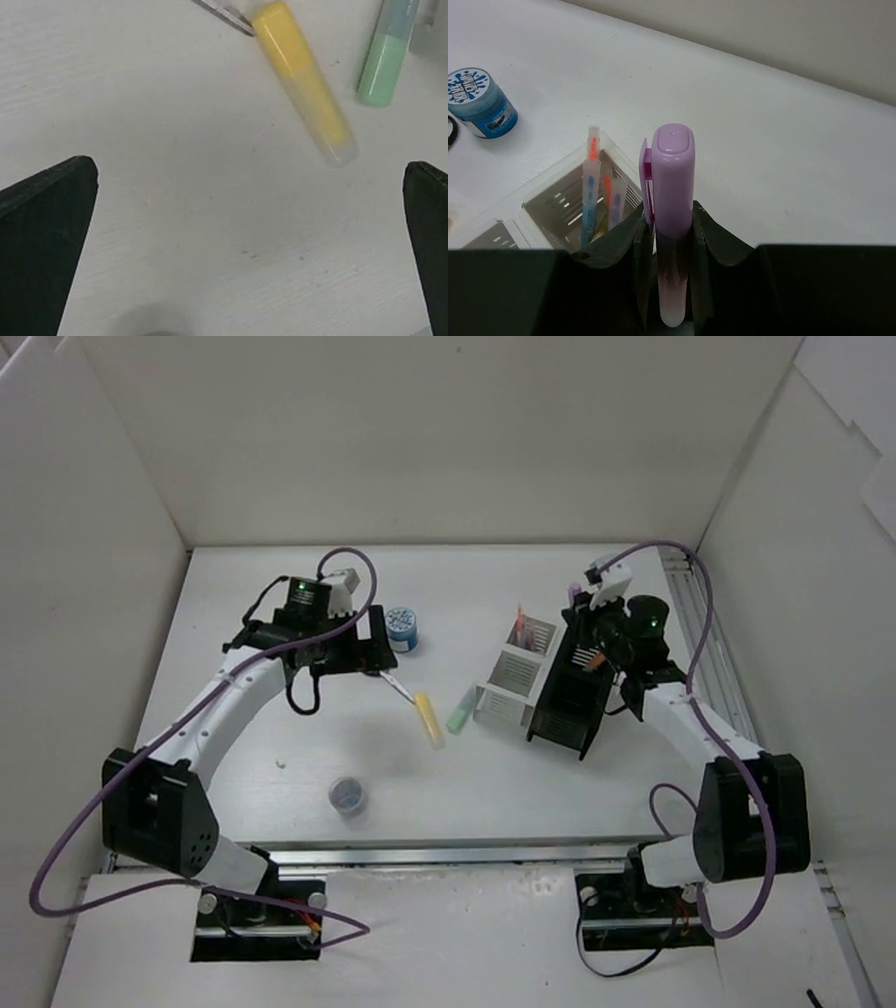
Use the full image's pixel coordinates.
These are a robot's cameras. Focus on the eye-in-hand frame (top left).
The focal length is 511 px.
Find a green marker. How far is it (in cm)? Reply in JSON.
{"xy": [395, 19], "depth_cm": 32.7}
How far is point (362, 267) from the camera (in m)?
0.375
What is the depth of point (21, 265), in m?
0.105
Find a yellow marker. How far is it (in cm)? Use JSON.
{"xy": [304, 81], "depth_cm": 31.0}
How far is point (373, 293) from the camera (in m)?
0.383
